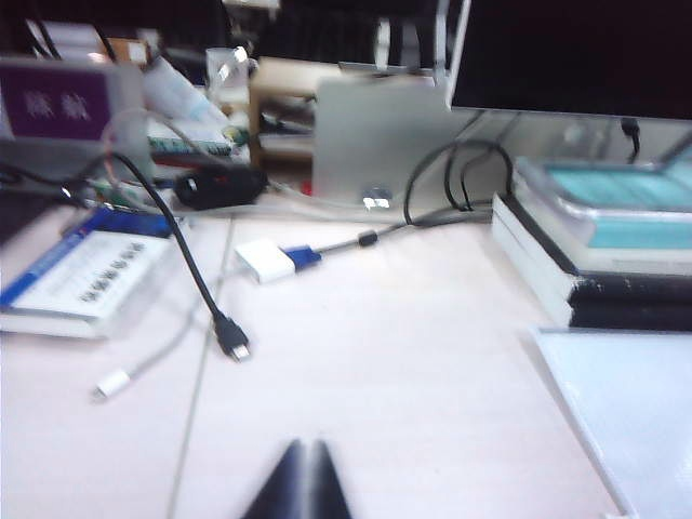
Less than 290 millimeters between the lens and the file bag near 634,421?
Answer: No.
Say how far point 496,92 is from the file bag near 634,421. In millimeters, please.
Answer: Roughly 289 millimeters.
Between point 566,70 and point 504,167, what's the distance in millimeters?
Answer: Roughly 205 millimeters.
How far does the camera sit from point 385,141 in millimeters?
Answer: Roughly 623 millimeters.
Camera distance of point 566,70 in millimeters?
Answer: Roughly 432 millimeters.
